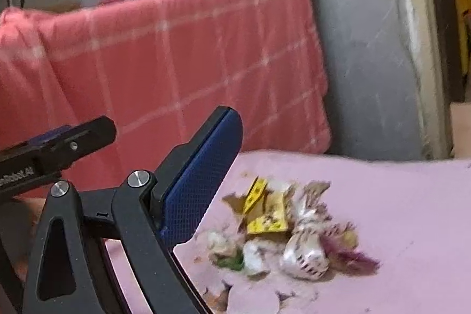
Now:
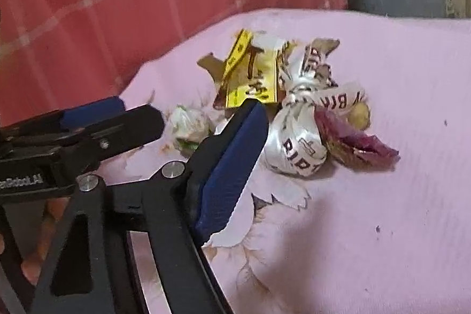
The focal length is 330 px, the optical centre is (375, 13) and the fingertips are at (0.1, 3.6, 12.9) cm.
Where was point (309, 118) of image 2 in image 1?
[314, 241]
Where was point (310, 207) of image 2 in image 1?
[319, 298]
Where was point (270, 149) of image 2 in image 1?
[286, 263]
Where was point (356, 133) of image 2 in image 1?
[348, 250]
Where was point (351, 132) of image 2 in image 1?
[345, 250]
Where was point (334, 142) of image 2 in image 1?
[334, 256]
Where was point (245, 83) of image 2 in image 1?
[261, 215]
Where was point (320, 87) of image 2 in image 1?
[320, 220]
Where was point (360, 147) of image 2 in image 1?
[351, 259]
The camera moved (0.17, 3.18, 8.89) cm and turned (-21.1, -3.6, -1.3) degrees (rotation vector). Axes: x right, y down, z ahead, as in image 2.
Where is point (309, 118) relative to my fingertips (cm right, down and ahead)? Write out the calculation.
In image 1: (314, 241)
Lens distortion: too large to triangulate
Estimated depth ≈ 17.5 cm
Right of the camera ≈ -3.7 cm
Down from the camera ≈ 5.8 cm
Offset = (right, down, depth) - fingertips = (-3.7, 5.8, 17.5) - (0.1, 3.6, 12.9) = (-3.8, 2.2, 4.6) cm
Between the fingers? no
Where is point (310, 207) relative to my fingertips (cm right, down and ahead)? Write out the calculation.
In image 1: (319, 298)
Lens distortion: too large to triangulate
Estimated depth ≈ 14.4 cm
Right of the camera ≈ -3.3 cm
Down from the camera ≈ 9.8 cm
Offset = (right, down, depth) - fingertips = (-3.3, 9.8, 14.4) - (0.1, 3.6, 12.9) = (-3.4, 6.2, 1.5) cm
Between the fingers? no
